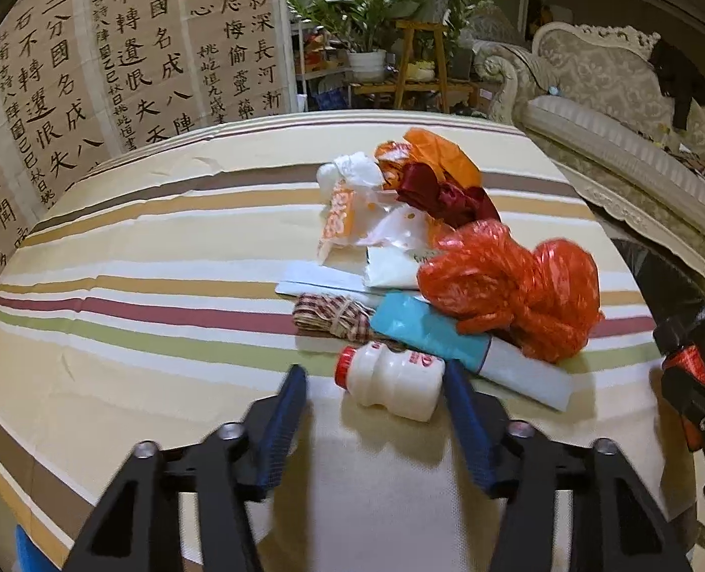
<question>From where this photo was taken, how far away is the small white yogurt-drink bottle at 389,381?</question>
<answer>4.1 in from the camera.</answer>
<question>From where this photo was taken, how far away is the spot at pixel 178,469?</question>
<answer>2.5 in from the camera.</answer>
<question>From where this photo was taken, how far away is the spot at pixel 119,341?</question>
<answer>5.8 in from the camera.</answer>
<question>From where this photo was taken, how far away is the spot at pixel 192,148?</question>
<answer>13.4 in from the camera.</answer>
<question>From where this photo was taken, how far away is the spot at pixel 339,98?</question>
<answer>51.3 in from the camera.</answer>
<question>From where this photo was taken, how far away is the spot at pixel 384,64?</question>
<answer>39.4 in from the camera.</answer>
